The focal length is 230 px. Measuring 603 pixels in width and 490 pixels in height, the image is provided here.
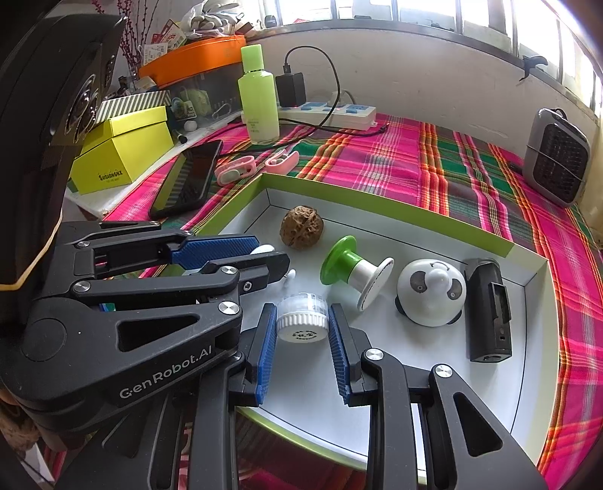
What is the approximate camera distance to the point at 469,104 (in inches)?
12.53

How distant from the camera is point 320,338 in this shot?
11.4 centimetres

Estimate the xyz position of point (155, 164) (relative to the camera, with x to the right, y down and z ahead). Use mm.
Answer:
(-269, -164, 348)

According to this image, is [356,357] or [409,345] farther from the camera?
[409,345]

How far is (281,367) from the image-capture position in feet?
0.38

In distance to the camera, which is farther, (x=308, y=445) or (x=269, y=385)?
(x=269, y=385)

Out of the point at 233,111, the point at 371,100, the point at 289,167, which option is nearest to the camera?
the point at 289,167

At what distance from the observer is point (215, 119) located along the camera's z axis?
46.1cm

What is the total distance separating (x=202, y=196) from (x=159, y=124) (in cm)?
28.8

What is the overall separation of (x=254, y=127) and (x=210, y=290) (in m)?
0.29

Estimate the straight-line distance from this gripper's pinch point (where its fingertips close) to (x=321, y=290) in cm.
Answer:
2.3

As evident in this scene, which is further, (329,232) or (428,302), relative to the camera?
(329,232)

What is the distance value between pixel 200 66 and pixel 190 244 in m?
0.46

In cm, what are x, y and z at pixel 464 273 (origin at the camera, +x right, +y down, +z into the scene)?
(11.4, 1.4, 13.0)

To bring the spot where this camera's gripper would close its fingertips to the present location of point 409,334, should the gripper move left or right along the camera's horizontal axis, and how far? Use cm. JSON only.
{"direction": "right", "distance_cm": 6.2}

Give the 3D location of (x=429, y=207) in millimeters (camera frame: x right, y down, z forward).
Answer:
(118, -41, 186)

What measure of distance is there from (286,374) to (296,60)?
0.61 m

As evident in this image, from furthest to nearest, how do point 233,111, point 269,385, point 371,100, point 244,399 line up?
point 233,111, point 371,100, point 269,385, point 244,399

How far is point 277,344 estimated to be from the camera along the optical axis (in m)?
0.12

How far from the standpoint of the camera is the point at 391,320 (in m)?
0.12

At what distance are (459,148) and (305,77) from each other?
0.39 meters

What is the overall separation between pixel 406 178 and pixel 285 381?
0.22m

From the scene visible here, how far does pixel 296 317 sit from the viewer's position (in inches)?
4.12

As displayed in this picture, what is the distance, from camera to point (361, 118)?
30.3 centimetres

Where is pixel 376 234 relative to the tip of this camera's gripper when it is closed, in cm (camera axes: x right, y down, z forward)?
(5.6, -5.0, 3.7)

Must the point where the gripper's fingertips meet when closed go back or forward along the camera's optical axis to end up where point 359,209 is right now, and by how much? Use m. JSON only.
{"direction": "forward", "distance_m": 0.031}

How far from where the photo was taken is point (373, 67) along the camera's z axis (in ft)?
1.21
